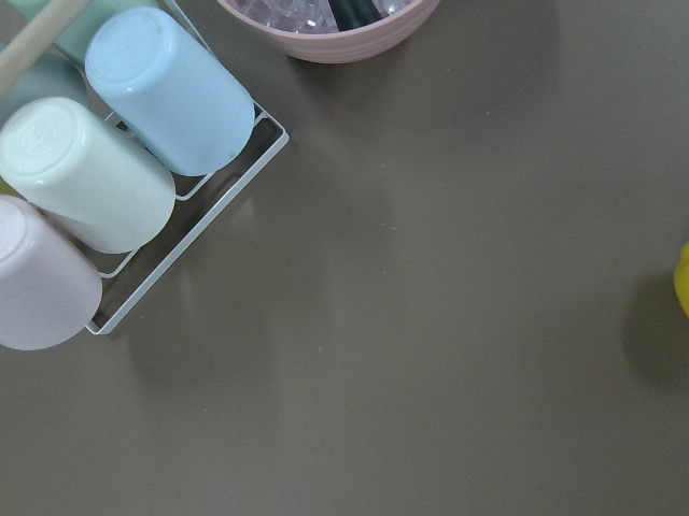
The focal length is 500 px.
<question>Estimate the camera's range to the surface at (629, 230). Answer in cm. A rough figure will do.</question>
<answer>approx. 37cm</answer>
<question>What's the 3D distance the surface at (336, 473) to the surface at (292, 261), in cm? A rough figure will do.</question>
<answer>approx. 17cm</answer>
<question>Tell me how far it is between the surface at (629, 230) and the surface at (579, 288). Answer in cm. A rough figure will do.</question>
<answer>approx. 6cm</answer>
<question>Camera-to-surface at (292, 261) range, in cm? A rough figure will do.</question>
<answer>approx. 40cm</answer>
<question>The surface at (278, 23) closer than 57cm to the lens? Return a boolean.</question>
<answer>true</answer>
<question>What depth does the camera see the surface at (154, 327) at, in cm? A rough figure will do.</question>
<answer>approx. 41cm</answer>
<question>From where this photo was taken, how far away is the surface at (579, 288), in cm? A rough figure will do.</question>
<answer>approx. 37cm</answer>
